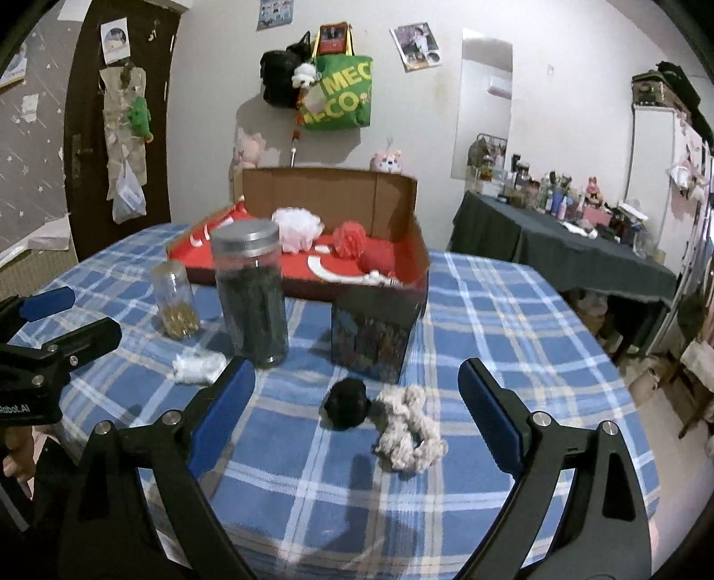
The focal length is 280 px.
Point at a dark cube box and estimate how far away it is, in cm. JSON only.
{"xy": [373, 330], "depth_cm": 21.9}
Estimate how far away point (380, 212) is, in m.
0.526
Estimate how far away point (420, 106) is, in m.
1.143
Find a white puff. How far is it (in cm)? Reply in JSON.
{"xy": [299, 225], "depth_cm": 44.2}
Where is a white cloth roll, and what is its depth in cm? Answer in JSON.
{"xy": [199, 364], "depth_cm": 20.6}
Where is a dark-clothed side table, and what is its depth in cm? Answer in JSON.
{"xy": [558, 254], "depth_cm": 72.8}
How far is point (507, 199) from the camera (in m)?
1.119
